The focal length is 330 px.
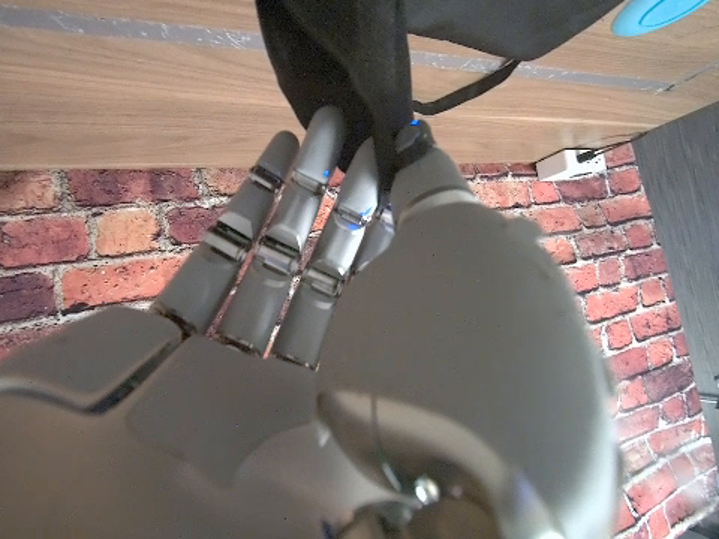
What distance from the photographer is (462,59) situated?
0.401 m

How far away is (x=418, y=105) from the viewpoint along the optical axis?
0.465 m

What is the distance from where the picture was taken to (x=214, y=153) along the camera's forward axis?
46.5 centimetres

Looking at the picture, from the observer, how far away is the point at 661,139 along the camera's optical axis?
182.9 cm

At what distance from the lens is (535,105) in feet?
1.854

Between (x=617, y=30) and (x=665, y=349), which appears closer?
(x=617, y=30)

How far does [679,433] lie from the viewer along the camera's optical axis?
0.955 metres

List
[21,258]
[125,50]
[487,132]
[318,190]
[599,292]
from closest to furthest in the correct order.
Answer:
[318,190], [125,50], [21,258], [487,132], [599,292]

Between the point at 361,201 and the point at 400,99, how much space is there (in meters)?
0.033

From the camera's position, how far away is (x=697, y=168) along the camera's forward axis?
173.3 centimetres

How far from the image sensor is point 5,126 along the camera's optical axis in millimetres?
310

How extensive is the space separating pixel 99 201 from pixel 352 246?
50.5 cm

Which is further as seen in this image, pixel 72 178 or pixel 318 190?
pixel 72 178

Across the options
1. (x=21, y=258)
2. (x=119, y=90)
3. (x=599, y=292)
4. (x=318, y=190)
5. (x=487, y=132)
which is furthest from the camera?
(x=599, y=292)

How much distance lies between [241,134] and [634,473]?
42.59 inches

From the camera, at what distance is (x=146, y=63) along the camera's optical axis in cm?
28.6

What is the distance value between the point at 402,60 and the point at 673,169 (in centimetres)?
224.7

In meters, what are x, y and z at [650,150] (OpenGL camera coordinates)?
(1.410, 0.536, -1.859)

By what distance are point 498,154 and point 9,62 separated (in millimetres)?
773

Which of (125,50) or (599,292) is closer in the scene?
(125,50)

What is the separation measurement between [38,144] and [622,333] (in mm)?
1168

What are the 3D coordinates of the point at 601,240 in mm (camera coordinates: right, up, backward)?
(585, 64, -906)

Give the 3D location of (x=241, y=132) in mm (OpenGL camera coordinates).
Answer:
(-157, 167, -429)
